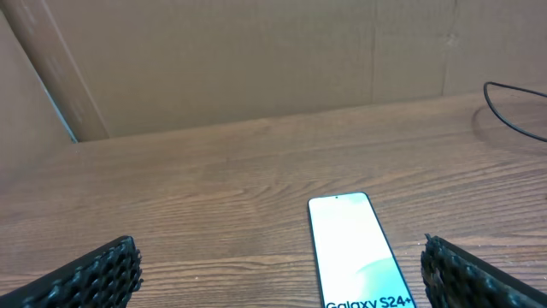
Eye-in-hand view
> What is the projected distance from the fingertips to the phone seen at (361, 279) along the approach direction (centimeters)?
10.5
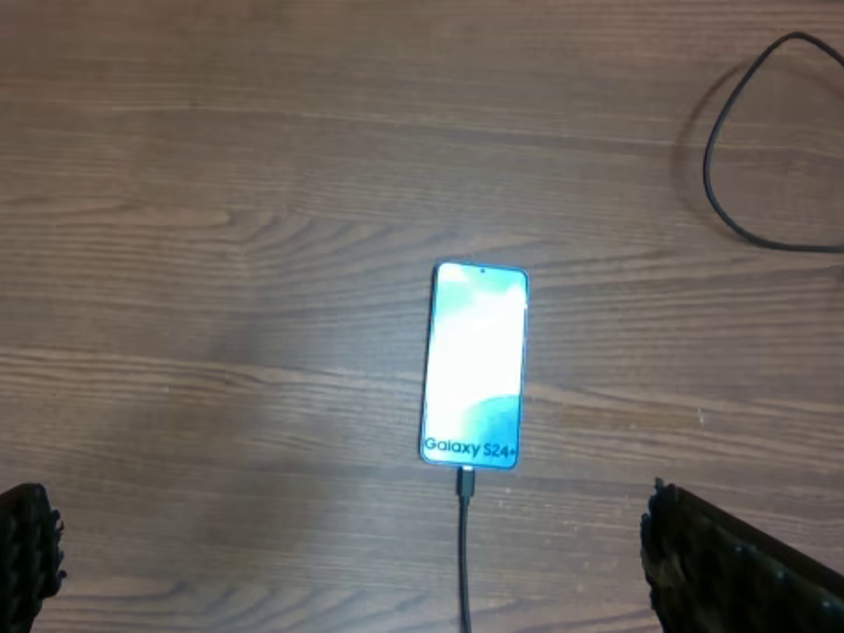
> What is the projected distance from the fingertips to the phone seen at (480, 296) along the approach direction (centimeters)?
34.4
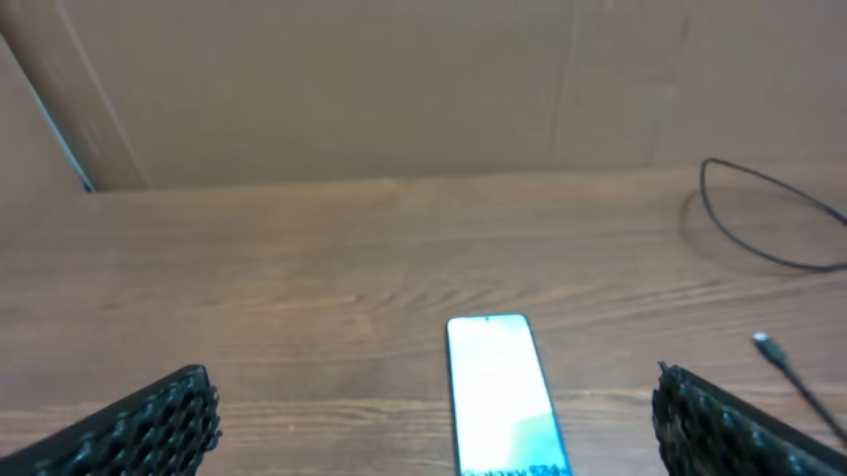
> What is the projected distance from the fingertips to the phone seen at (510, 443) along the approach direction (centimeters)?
13.7
